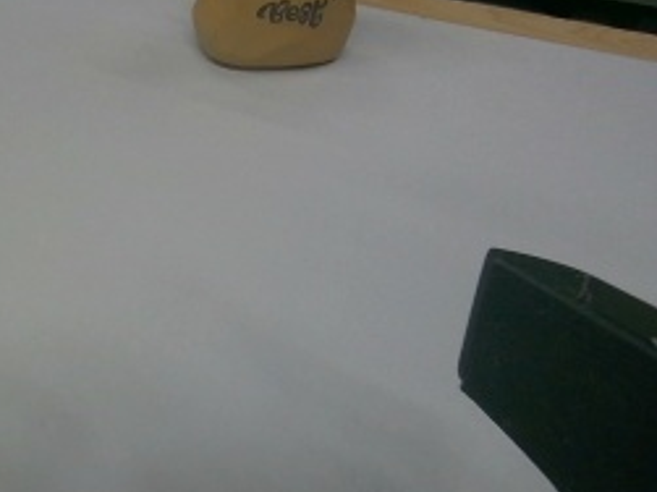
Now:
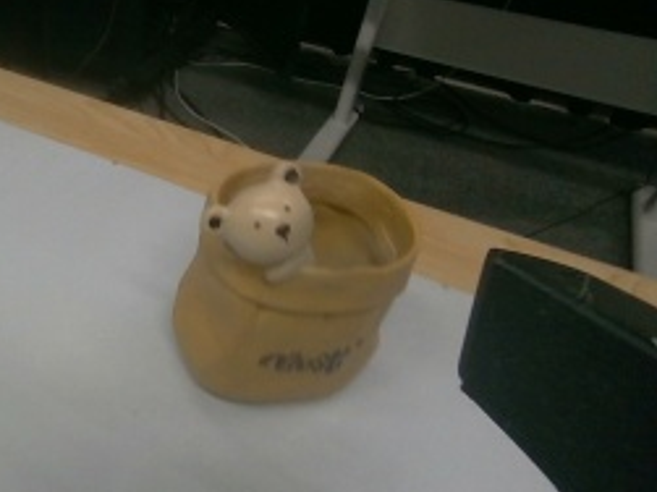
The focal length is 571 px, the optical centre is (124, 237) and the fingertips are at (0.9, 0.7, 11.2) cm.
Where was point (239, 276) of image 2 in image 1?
out of view
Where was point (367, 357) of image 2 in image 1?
[349, 23]
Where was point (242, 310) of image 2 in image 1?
out of view
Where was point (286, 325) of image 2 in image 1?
out of view
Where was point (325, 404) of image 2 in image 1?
[314, 72]
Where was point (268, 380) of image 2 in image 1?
[265, 34]
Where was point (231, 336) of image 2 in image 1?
out of view
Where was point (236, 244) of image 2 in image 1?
out of view
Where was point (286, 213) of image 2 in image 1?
out of view
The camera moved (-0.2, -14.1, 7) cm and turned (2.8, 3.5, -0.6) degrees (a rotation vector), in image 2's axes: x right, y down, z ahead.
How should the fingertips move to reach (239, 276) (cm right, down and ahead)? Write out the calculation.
In image 1: out of view, so can't triangulate
Estimated depth ~ 19.7 cm
Right of the camera = (x - centre x) * depth / focal length = (239 - 124) * 19.7 / 571 = 4.0 cm
Down from the camera = (y - centre y) * depth / focal length = (276 - 237) * 19.7 / 571 = 1.3 cm
Offset = (right, down, depth) - fingertips = (4.0, 1.3, 19.7) - (0.9, 0.7, 11.2) = (3.1, 0.6, 8.5) cm
Would the fingertips close on that exact spot? no
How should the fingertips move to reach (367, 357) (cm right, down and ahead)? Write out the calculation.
In image 1: (349, 23)
Lens distortion: small
Without the rotation = (349, 23) rotated by (-2.8, -3.5, 0.6) degrees = (308, 61)
Parallax in y = 61 - 357 = -296 px
Pixels from centre = 61 - 237 = -176 px
Depth = (focal length * move down - pixels from centre * move ahead) / parallax = (571 * (-14.1) - (-176) * 7) / (-296) = (-8051.1 - (-1232)) / (-296) = -6819.1 / (-296) = 23.0 cm
Right of the camera = (x - centre x) * depth / focal length = (367 - 124) * 23.0 / 571 = 9.8 cm
Down from the camera = (y - centre y) * depth / focal length = (357 - 237) * 23.0 / 571 = 4.8 cm
Offset = (right, down, depth) - fingertips = (9.8, 4.8, 23.0) - (0.9, 0.7, 11.2) = (8.9, 4.1, 11.8) cm
Would the fingertips close on that exact spot? no
